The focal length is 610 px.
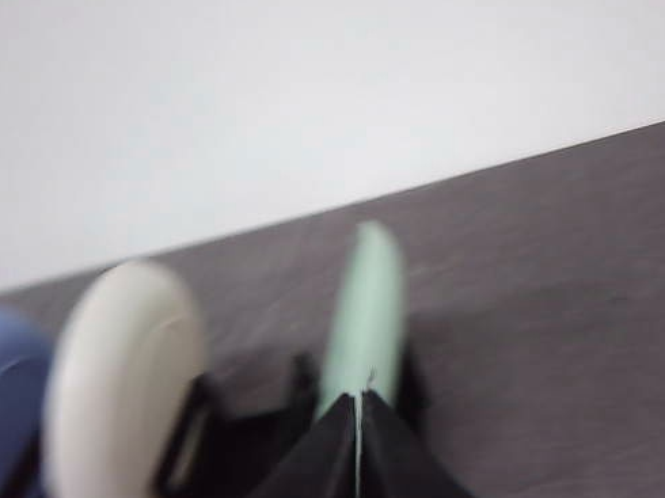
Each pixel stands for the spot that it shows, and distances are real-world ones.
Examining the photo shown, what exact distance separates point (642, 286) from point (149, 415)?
38.3 cm

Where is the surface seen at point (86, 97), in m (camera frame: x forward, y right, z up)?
(0.779, -0.303, 0.187)

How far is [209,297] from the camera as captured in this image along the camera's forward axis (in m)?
0.728

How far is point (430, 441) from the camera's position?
43.7 cm

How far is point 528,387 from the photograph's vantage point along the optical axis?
0.443 meters

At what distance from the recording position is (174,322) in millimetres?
449

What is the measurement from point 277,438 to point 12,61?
1.907ft

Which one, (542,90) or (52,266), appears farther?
(52,266)

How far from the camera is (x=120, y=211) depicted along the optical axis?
34.22 inches

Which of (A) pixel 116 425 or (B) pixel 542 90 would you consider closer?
(A) pixel 116 425

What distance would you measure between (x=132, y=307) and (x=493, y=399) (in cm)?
26.2

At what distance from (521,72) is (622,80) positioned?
10.6 cm

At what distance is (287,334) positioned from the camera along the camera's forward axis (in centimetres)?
61.1

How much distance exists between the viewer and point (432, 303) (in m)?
0.566

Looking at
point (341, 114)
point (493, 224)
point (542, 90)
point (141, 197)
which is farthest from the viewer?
point (141, 197)

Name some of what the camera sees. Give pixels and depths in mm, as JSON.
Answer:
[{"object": "white plate", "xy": [120, 403], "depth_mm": 371}]

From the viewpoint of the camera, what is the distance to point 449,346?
1.669 ft

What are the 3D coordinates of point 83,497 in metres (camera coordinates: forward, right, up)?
(0.353, -0.141, -0.141)
